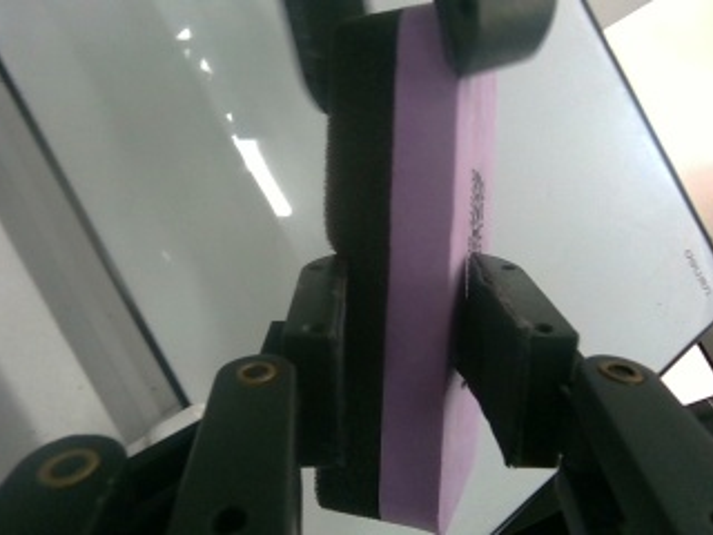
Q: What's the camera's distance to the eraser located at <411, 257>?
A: 91 millimeters
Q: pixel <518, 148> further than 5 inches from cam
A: yes
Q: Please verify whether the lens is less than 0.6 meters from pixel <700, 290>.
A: yes
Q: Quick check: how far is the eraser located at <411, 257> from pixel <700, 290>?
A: 277 millimeters
